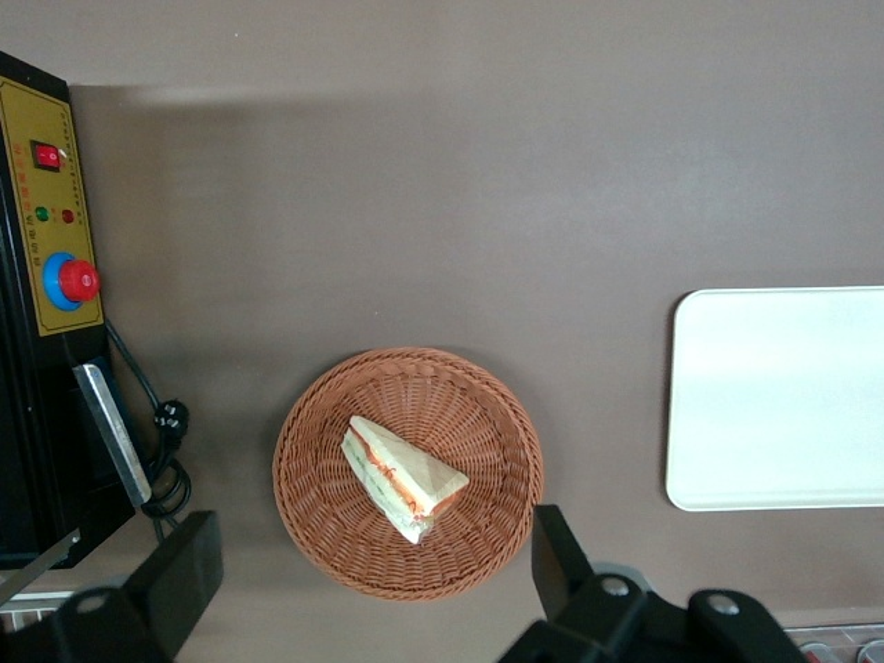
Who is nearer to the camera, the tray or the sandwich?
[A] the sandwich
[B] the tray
A
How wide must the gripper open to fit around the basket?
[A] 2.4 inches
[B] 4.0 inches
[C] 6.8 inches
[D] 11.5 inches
D
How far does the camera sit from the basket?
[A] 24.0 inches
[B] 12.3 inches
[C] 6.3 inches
A
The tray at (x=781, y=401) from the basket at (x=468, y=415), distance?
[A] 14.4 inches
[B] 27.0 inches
A
